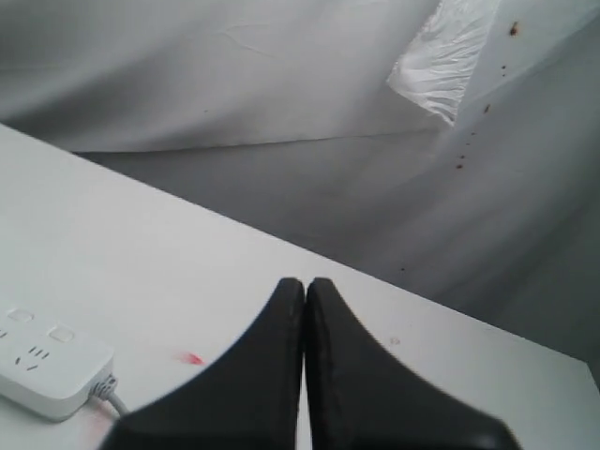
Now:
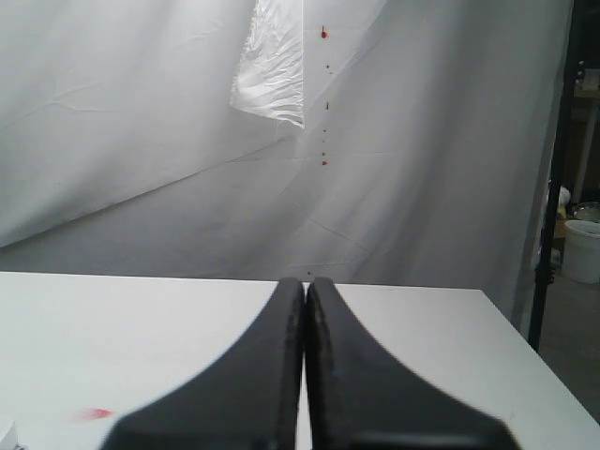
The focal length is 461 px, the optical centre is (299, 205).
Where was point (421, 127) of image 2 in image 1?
[586, 161]
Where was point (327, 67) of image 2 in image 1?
[503, 67]
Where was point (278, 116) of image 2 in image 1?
[431, 108]
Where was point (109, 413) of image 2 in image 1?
[200, 362]
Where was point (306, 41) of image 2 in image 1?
[491, 35]
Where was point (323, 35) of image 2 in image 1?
[513, 32]
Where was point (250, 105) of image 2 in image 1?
[406, 89]
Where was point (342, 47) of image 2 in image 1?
[528, 51]
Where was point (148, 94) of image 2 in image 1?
[309, 48]
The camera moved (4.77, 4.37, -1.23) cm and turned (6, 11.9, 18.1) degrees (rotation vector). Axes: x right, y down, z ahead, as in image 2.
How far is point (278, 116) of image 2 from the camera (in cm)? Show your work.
Match in image 1: (431, 108)
Lens distortion: small
Without the rotation = (431, 108) rotated by (-6, -11.9, -18.1) degrees = (305, 139)
Shift in x = 305 - 278 = 27 px
Pixels from centre = 305 - 299 = 6 px
Depth = (focal length * move right - pixels from centre * move ahead) / shift = (461 * 4.77 - 6 * (-1.23)) / 27 = (2198.97 - (-7.38)) / 27 = 2206.35 / 27 = 81.7 cm
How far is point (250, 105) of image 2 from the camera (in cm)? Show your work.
Match in image 1: (406, 89)
Lens distortion: small
Without the rotation = (406, 89) rotated by (-6, -11.9, -18.1) degrees = (277, 129)
Shift in x = 277 - 250 = 27 px
Pixels from centre = 277 - 299 = -22 px
Depth = (focal length * move right - pixels from centre * move ahead) / shift = (461 * 4.77 - (-22) * (-1.23)) / 27 = (2198.97 - 27.06) / 27 = 2171.91 / 27 = 80.4 cm
